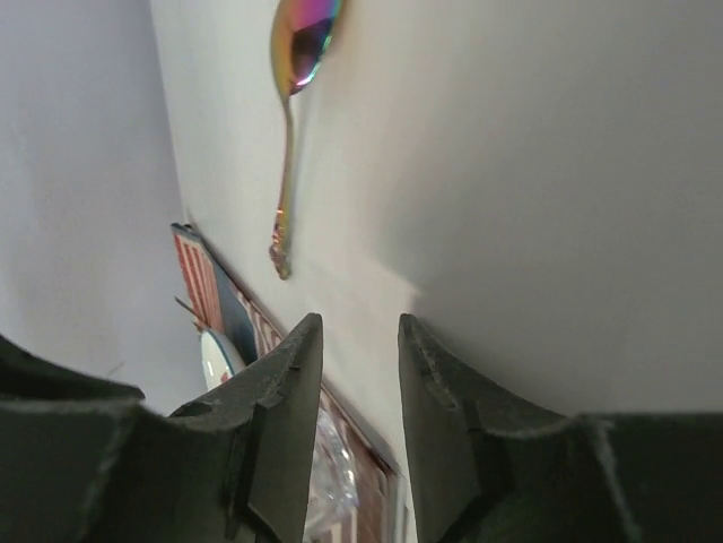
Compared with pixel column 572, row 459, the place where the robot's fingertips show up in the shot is higher.
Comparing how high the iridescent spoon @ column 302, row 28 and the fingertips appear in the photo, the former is higher.
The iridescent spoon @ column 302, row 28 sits 10.3 centimeters from the gripper's fingertips.
